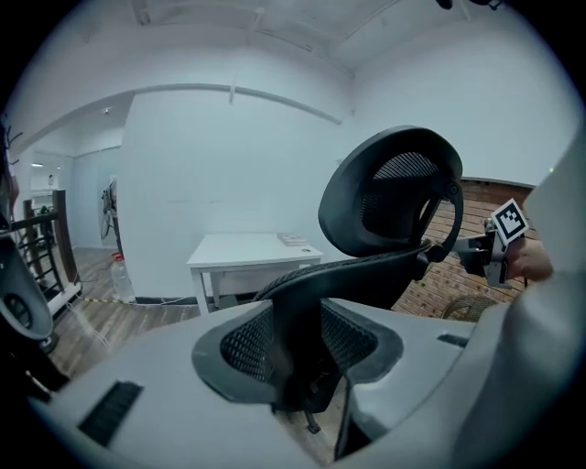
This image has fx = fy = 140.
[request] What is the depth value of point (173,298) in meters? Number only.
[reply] 1.108
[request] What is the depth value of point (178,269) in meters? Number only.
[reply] 1.089
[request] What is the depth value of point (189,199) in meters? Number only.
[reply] 1.019
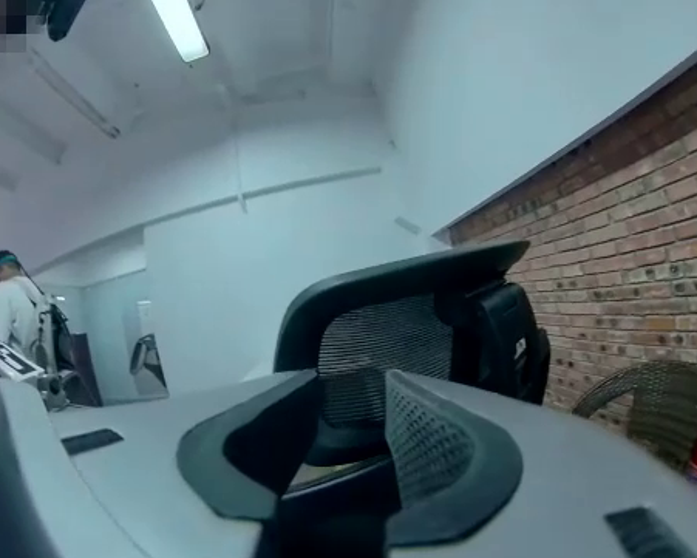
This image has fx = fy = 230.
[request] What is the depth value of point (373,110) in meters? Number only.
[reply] 1.976
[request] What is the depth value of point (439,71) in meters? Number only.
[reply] 1.033
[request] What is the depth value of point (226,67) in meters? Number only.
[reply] 1.529
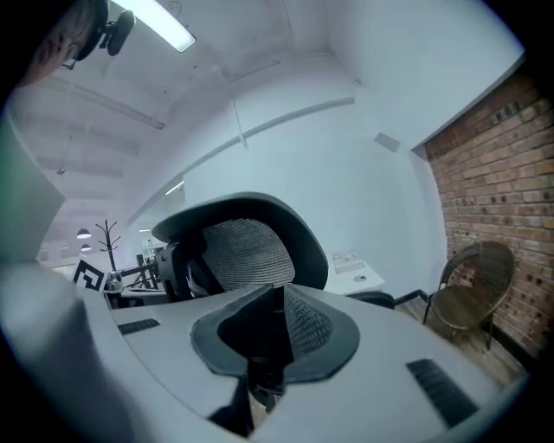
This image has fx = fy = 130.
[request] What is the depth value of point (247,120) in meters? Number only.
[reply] 1.228
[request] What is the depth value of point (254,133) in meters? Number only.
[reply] 1.246
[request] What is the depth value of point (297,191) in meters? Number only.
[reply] 1.166
